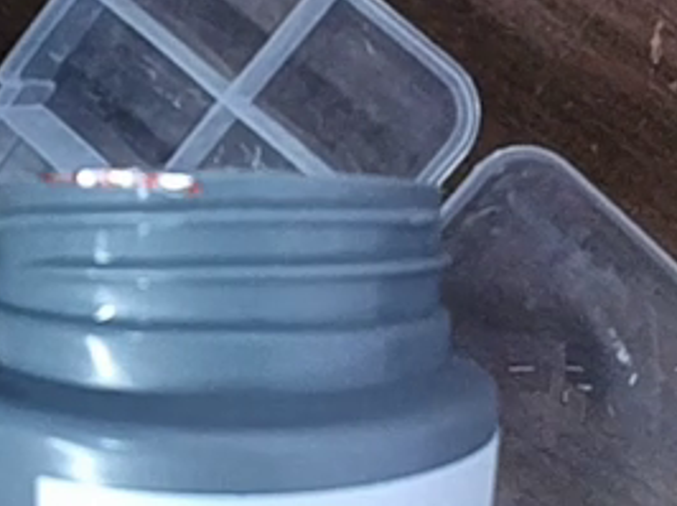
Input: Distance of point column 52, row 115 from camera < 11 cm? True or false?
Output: False
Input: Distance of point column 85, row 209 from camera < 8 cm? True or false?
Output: True
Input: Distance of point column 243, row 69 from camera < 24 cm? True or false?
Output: True
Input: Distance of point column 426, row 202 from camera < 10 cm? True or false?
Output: True
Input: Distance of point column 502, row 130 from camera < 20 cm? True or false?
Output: True
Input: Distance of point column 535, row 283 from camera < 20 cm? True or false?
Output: True
